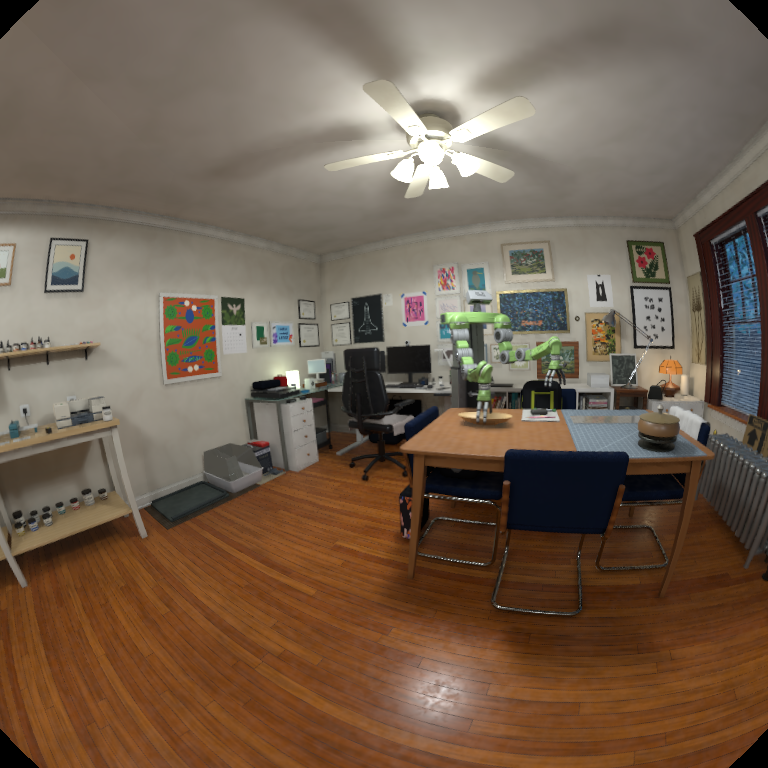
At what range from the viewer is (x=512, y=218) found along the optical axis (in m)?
2.93

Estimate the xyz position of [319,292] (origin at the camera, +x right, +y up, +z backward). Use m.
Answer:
(-0.936, 1.328, -4.317)

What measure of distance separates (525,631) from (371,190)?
316.4 cm

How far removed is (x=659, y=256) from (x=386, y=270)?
3404mm

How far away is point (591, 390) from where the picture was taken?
2574mm

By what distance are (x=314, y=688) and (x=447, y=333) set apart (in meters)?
3.47

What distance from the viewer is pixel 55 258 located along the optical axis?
125.0 centimetres

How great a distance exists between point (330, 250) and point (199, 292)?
1.99m

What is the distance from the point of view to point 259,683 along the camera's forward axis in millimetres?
716

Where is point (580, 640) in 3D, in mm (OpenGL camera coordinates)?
(805, -1051, -779)

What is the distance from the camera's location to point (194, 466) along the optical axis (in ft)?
8.38

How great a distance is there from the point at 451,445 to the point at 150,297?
2688 millimetres

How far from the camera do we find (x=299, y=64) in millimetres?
861

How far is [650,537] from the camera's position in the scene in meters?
1.25

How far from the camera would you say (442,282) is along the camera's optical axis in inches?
138.48

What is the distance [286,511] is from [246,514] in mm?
323

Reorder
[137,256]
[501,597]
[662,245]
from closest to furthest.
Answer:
[501,597] → [137,256] → [662,245]

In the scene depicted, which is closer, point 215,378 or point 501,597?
point 501,597

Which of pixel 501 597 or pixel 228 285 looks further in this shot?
pixel 228 285

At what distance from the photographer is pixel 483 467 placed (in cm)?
119.2

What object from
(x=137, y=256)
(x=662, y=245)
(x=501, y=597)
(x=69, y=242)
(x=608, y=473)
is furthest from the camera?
(x=662, y=245)

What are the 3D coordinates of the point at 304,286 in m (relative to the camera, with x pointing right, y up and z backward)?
(-1.087, 1.334, -4.020)

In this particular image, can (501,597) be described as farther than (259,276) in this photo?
No
